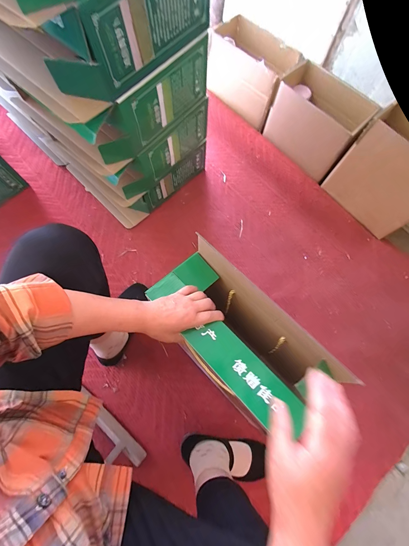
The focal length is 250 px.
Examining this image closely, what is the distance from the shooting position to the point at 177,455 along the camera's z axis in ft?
2.028

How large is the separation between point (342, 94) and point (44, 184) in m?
1.025

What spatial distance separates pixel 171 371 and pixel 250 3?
3.851 feet

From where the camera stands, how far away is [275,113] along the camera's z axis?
0.811 metres

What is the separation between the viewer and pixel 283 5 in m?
0.829

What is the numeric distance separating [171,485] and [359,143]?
98.3 cm

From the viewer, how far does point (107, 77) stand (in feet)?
1.342

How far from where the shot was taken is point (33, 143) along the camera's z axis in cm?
94.7

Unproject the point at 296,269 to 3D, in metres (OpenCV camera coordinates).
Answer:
(0.305, -0.011, 0.822)

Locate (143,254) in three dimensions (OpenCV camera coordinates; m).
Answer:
(-0.201, -0.062, 0.811)

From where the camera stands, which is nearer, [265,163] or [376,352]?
[376,352]

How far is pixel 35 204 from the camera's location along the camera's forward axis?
855 millimetres

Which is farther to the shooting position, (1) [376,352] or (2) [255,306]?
(1) [376,352]

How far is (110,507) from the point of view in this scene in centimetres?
34.1

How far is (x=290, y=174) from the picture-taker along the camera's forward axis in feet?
2.830

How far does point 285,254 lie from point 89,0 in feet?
2.378

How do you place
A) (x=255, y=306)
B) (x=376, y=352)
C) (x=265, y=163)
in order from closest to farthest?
(x=255, y=306) < (x=376, y=352) < (x=265, y=163)

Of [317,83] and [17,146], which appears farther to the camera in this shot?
[17,146]

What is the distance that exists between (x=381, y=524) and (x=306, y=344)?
2.041ft

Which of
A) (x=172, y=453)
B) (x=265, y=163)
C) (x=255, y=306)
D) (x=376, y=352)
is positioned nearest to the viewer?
(x=255, y=306)

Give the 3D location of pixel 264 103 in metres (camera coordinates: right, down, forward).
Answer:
(0.198, -0.563, 0.822)

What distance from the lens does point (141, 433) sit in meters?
0.653

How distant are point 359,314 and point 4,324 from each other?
0.859 meters
